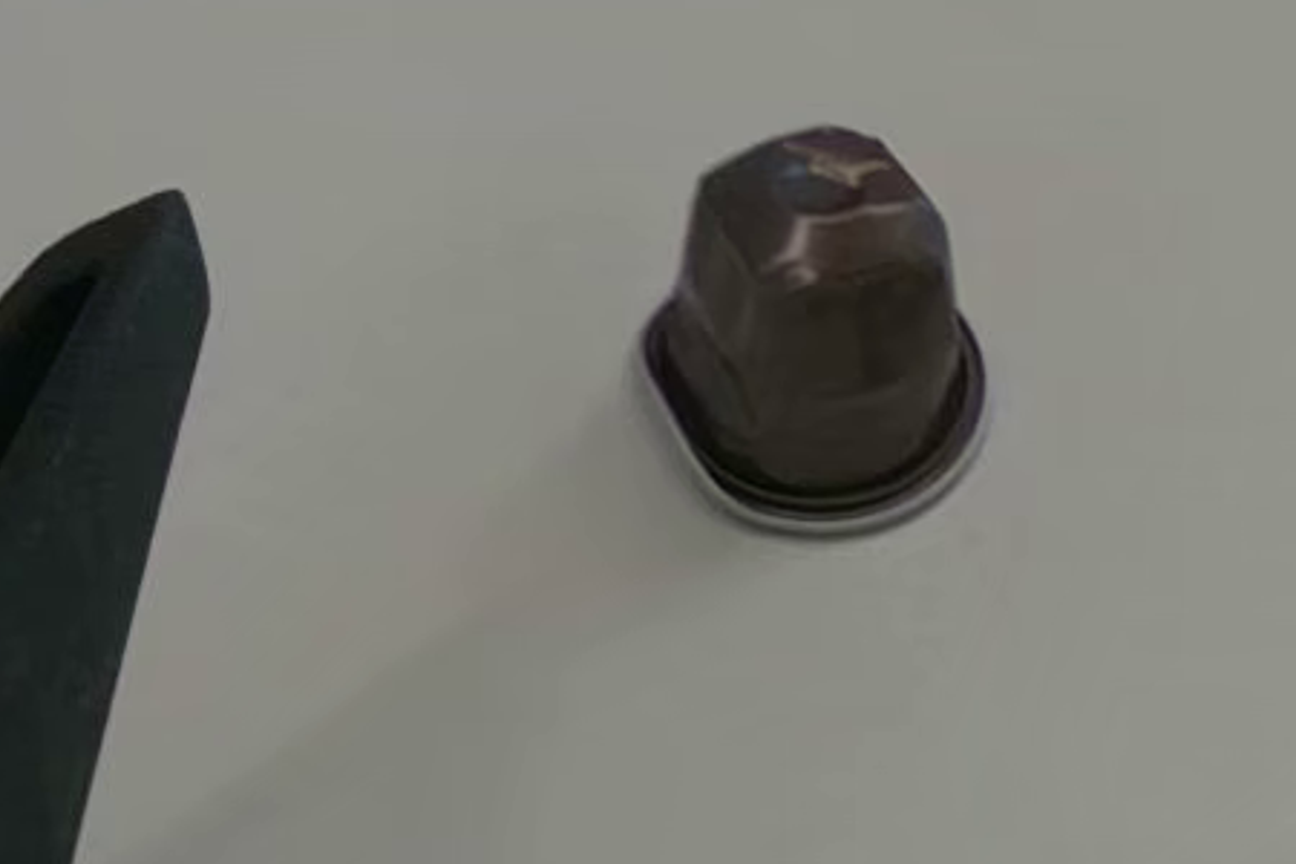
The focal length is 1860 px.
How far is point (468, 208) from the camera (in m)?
0.221
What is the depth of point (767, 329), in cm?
16.7
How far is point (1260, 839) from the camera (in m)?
0.170
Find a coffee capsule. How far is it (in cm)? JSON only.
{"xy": [822, 321], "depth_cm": 16.6}
